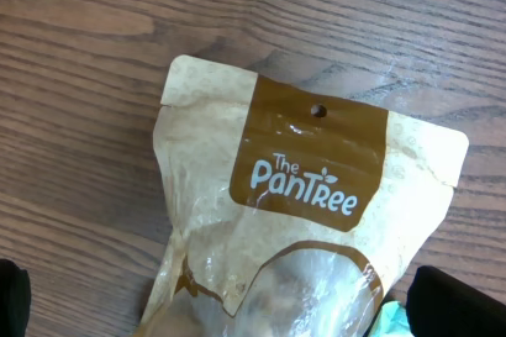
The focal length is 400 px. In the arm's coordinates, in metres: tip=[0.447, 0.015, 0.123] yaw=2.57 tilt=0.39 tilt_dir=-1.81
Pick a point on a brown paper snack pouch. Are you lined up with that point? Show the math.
Brown paper snack pouch: pixel (309, 177)
Going straight down, the gripper lands at: (238, 200)
Offset right in the picture ≈ 0.033 m
Offset up in the picture ≈ 0.010 m
Picture right, in the arm's axes = (cos(yaw), sin(yaw)) = (cos(2.57), sin(2.57)) = (-0.841, 0.541)
Picture up, in the arm's axes = (-sin(yaw), cos(yaw)) = (-0.541, -0.841)
Move = offset right · picture right + offset up · picture up = 0.033 · (-0.841, 0.541) + 0.010 · (-0.541, -0.841) = (-0.033, 0.009) m
Goal = tip + move = (0.447, 0.015) + (-0.033, 0.009) = (0.414, 0.024) m
Length of the move = √((-0.033)² + 0.009²) = 0.034 m
Lined up (within 0.02 m)? 0.034 ≥ 0.02, so no
